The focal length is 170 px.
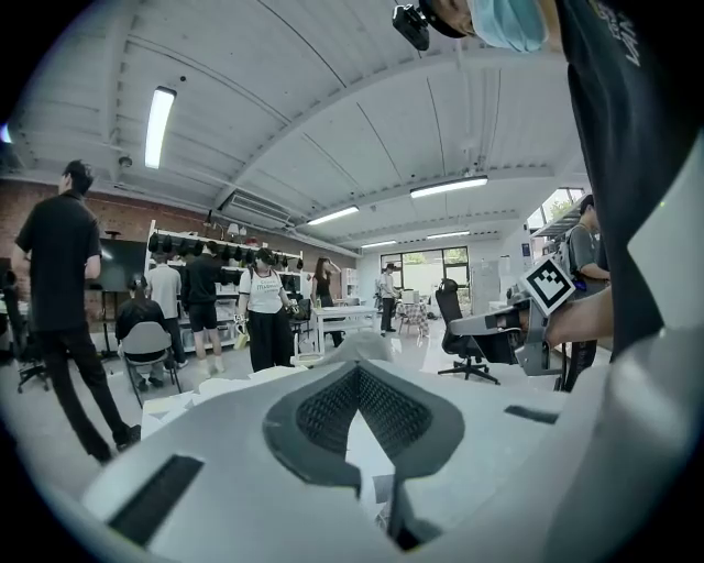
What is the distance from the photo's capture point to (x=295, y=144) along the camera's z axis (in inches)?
69.74

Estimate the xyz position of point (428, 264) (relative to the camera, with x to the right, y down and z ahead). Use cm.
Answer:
(242.6, -51.8, 516.7)

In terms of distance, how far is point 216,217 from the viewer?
8.872 ft

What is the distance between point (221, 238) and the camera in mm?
2494

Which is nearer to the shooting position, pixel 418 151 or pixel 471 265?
pixel 418 151

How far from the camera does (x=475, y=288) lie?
496.0 cm

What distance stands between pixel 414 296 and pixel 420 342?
961 millimetres

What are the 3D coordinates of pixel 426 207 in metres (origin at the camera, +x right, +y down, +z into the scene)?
(1.714, -1.742, 3.602)

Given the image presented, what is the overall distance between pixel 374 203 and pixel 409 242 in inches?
98.60

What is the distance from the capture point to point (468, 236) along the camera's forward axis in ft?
15.74

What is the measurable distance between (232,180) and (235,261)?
140.1 cm

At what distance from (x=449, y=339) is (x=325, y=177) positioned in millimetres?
2979

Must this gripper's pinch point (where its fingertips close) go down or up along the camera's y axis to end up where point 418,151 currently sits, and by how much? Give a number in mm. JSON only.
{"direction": "up", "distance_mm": 1877}

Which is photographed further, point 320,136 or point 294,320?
point 294,320

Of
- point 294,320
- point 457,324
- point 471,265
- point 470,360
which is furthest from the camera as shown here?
point 471,265

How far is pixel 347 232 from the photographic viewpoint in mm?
5273

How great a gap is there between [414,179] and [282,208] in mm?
2751

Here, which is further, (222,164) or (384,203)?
(384,203)

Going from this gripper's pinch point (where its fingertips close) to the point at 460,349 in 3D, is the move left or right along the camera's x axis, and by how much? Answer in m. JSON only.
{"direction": "right", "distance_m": 1.030}

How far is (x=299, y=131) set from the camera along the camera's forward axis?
1.40 m

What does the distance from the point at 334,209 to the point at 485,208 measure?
3737mm

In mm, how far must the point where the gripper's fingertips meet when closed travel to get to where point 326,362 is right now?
939

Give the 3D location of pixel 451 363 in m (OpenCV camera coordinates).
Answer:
(1.370, 1.175, 2.010)

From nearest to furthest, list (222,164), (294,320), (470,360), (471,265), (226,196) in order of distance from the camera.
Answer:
(470,360)
(222,164)
(226,196)
(294,320)
(471,265)

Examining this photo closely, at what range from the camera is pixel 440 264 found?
5054mm

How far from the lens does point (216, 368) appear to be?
166.7 cm

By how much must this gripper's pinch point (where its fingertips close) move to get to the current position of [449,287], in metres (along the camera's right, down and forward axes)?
(1.069, 0.030, 1.626)
